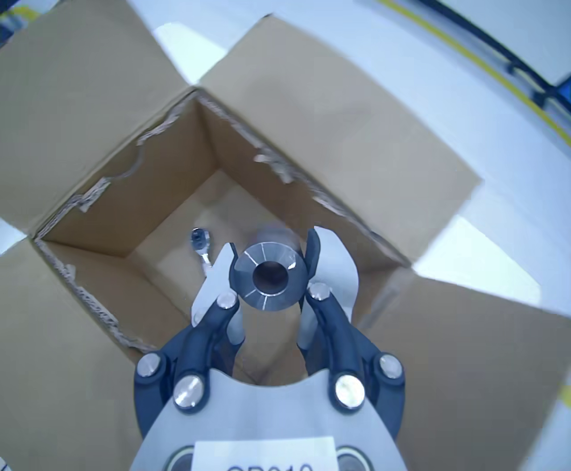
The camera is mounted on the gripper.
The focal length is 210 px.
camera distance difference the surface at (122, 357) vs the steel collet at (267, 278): 2.8 inches
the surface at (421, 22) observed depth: 55.8 inches
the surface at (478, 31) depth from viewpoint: 50.9 inches
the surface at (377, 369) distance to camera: 2.8 inches
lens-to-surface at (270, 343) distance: 12.8 inches
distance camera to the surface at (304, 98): 9.1 inches
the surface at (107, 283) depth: 9.4 inches
